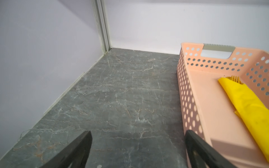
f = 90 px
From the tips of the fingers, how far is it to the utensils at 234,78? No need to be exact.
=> about 33 cm
